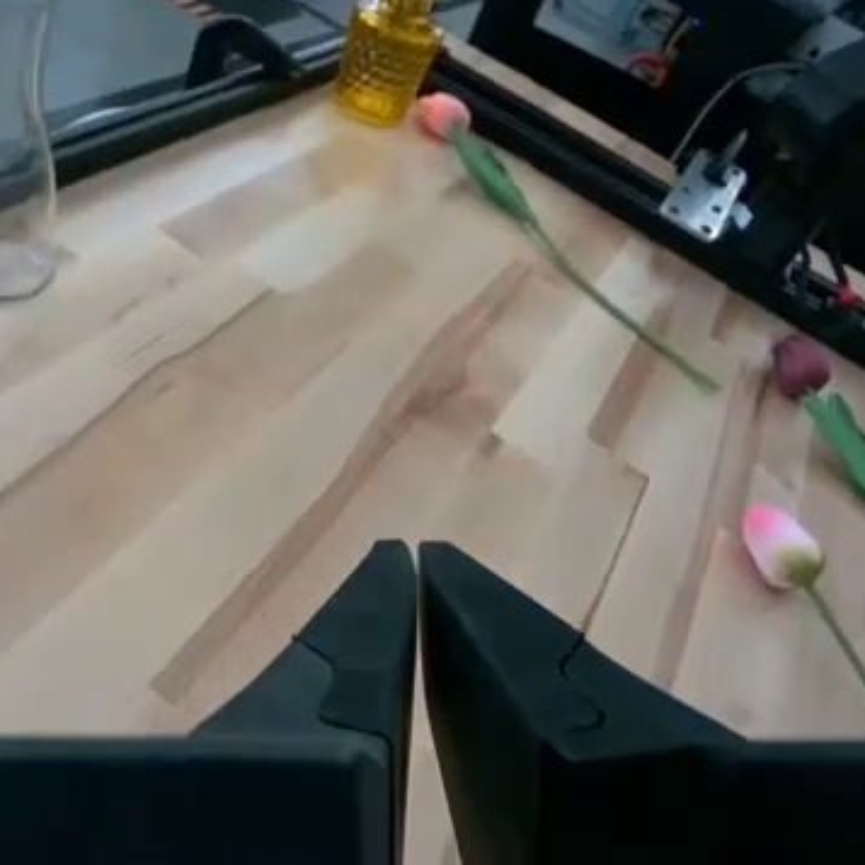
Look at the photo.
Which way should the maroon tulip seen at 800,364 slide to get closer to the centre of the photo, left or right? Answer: Left.
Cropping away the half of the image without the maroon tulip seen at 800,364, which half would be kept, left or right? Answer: Right.
